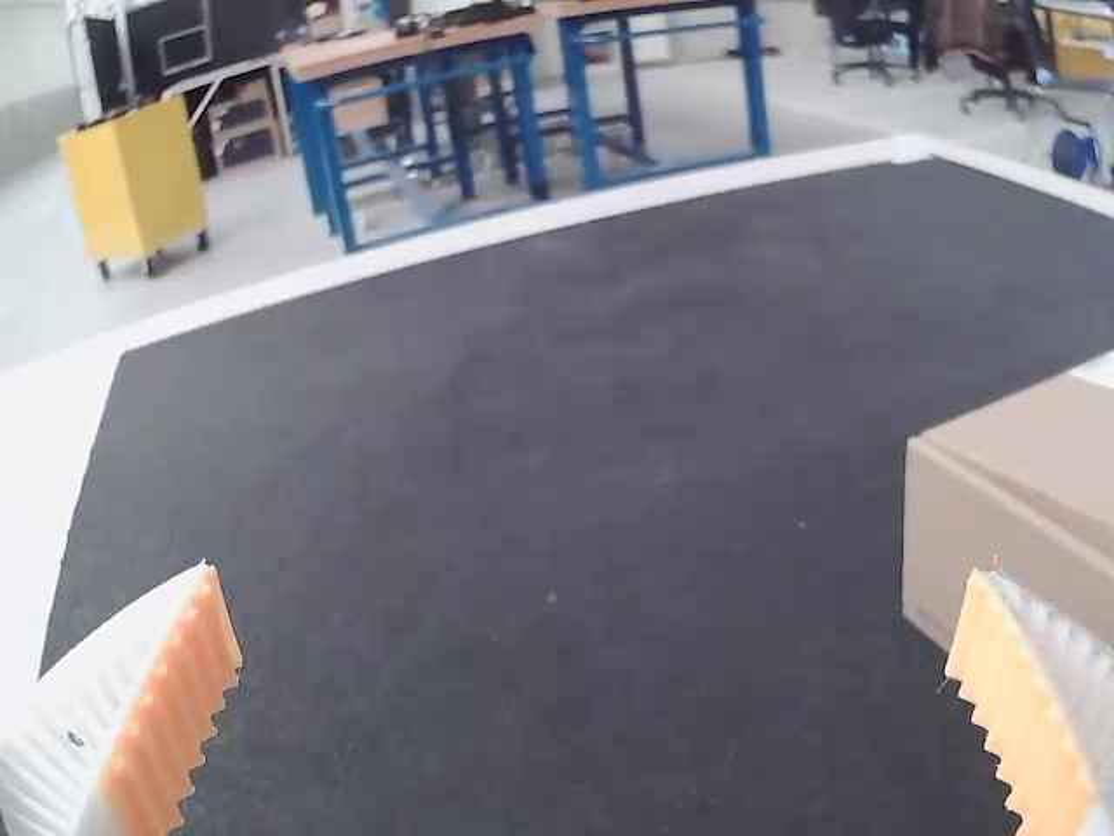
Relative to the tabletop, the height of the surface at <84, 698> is twenty-two centimetres.
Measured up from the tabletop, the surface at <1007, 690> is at nineteen centimetres.
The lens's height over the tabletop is twenty-eight centimetres.
